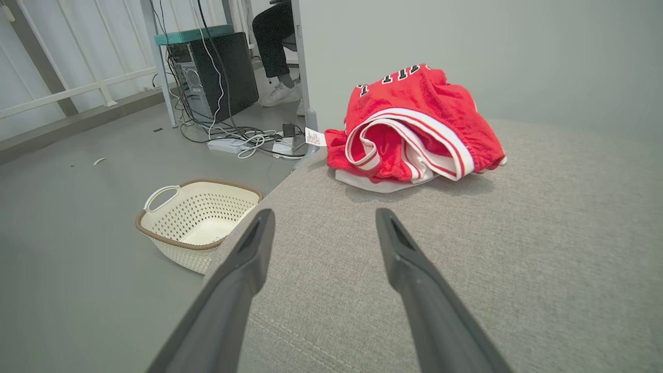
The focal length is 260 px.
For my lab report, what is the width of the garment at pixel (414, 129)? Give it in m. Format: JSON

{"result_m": 0.167}

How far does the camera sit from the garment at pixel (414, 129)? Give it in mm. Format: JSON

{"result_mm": 263}

